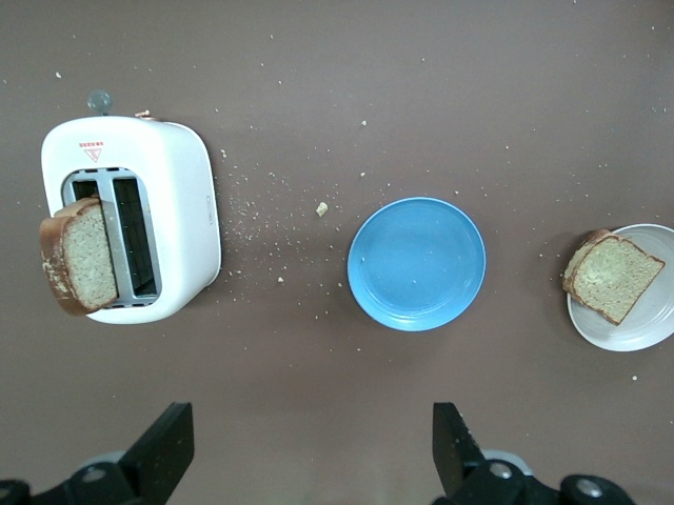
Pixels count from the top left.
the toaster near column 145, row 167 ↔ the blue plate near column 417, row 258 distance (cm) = 37.2
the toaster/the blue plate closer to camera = toaster
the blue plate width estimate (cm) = 19.6
